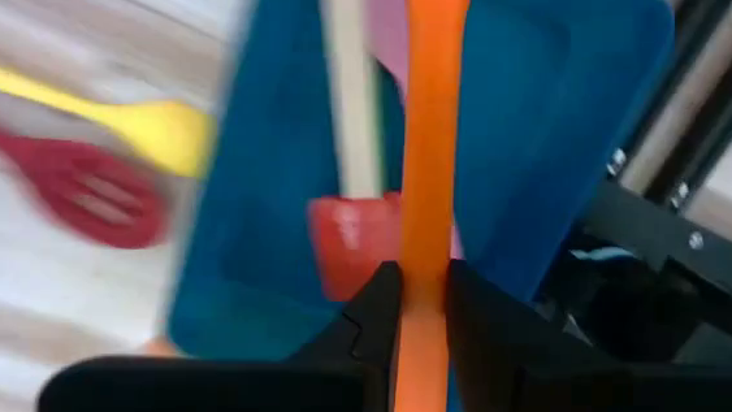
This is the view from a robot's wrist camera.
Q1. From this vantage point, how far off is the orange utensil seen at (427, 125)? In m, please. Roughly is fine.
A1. 0.09 meters

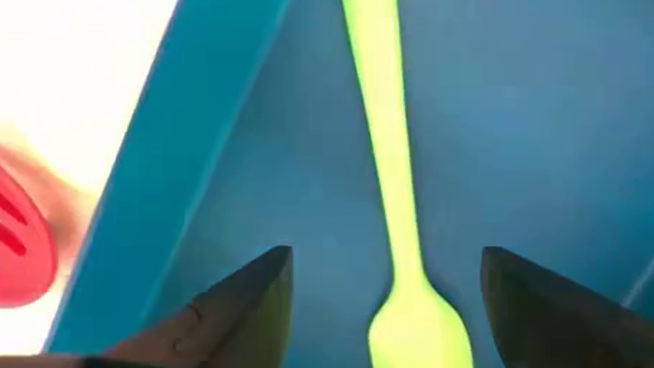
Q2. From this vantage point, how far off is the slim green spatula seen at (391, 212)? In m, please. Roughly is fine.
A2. 0.17 meters

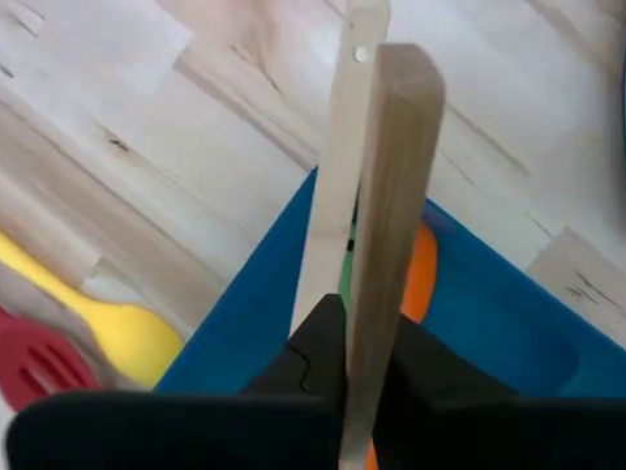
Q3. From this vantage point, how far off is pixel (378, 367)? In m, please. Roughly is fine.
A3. 0.07 meters

